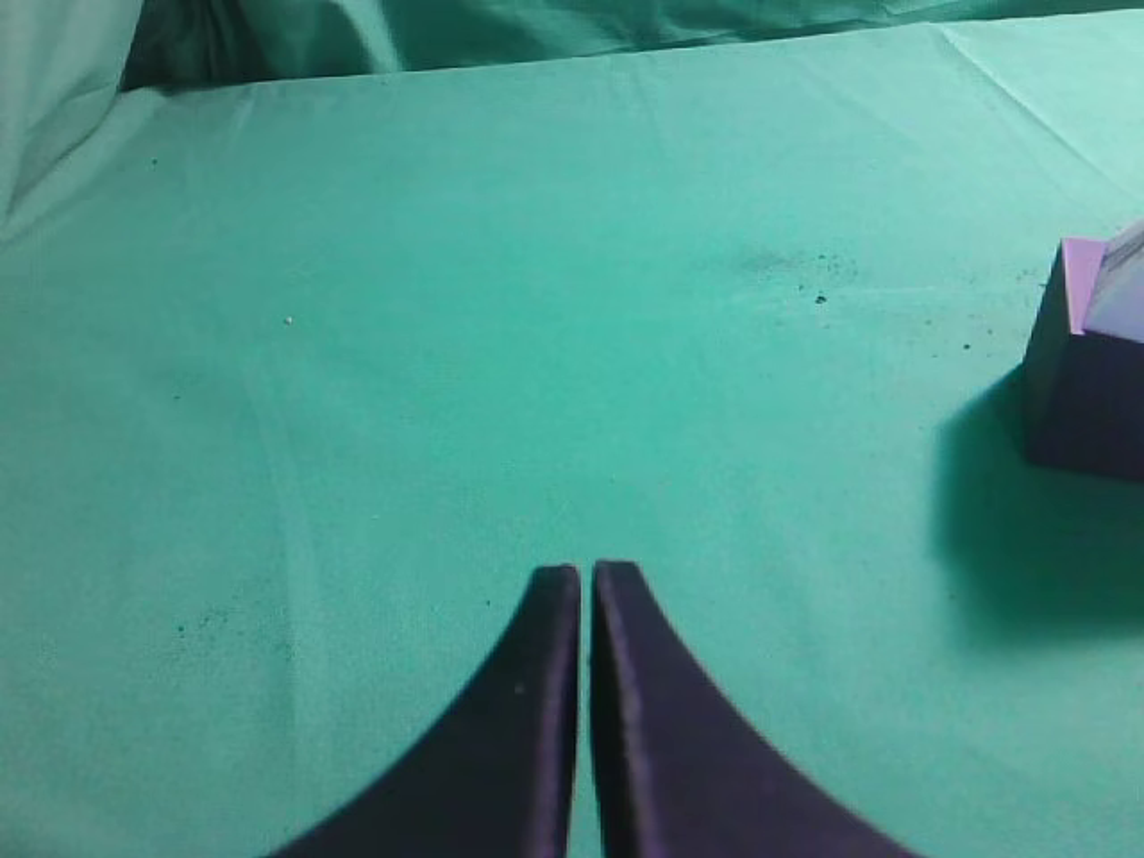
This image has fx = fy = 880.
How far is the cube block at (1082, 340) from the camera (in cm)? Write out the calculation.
Physical span ~ 8.7 cm
Endpoints: (1082, 238), (1082, 472)
Span in the image = 472 - 238 = 234 px
Depth = focal length * physical span / span in the image = 880 * 8.7 / 234 = 32.7 cm
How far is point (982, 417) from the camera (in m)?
0.343
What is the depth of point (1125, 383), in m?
0.288
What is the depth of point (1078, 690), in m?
0.251
